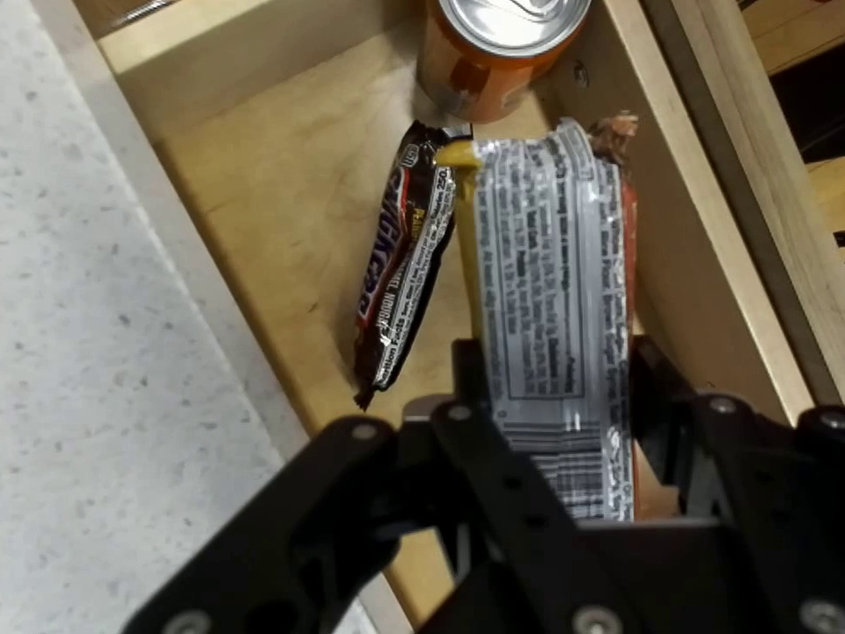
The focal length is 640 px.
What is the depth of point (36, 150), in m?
0.16
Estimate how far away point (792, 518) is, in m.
0.09
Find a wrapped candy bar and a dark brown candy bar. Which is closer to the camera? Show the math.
Wrapped candy bar: pixel (547, 254), depth ~ 15.2 cm
Dark brown candy bar: pixel (405, 265), depth ~ 27.8 cm
Comparison: 15.2 < 27.8
Answer: wrapped candy bar
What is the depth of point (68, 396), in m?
0.16
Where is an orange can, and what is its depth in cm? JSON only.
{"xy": [483, 80], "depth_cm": 24.0}
